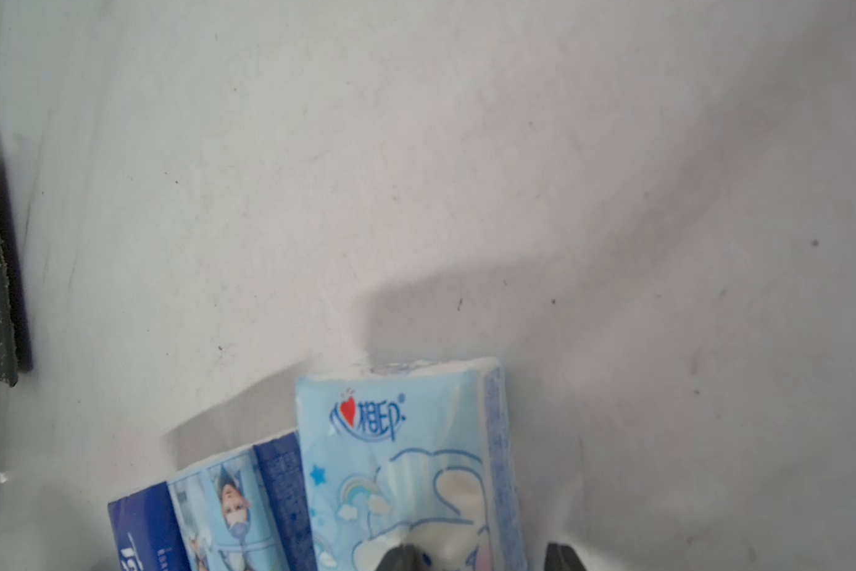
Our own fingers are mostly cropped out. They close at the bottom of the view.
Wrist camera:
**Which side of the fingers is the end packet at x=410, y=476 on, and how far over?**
Measured left/right from the fingertips, the end packet at x=410, y=476 sits 1.5 centimeters left.

